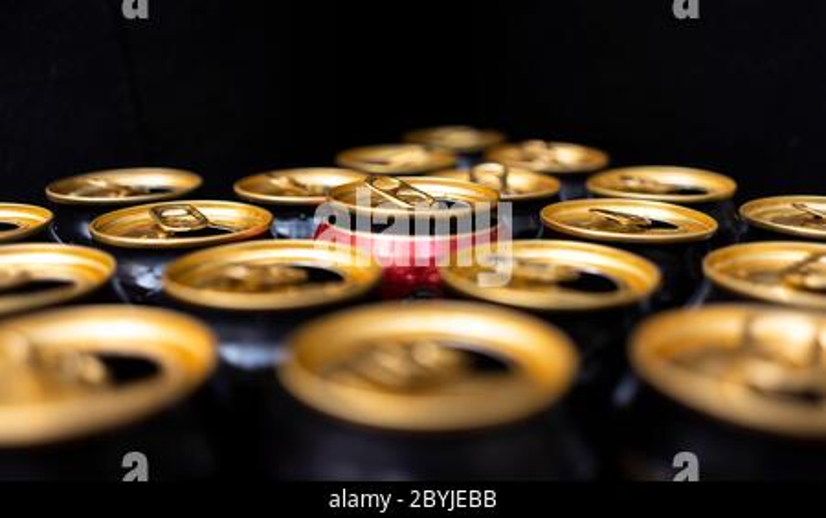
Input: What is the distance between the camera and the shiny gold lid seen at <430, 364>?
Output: Its depth is about 24.5cm.
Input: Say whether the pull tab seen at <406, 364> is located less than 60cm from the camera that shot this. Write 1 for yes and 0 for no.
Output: 1
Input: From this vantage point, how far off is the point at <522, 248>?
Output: That's 31.2cm.
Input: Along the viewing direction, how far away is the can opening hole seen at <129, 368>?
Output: Close to 24.7cm.
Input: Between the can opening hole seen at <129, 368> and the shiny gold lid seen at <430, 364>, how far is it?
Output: About 6.1cm, straight-line.
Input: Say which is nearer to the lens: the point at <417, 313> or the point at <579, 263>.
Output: Going with the point at <417, 313>.
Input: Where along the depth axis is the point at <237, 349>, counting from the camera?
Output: I'd say 26.1cm.
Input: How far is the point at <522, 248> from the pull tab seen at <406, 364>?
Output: 7.9cm or so.
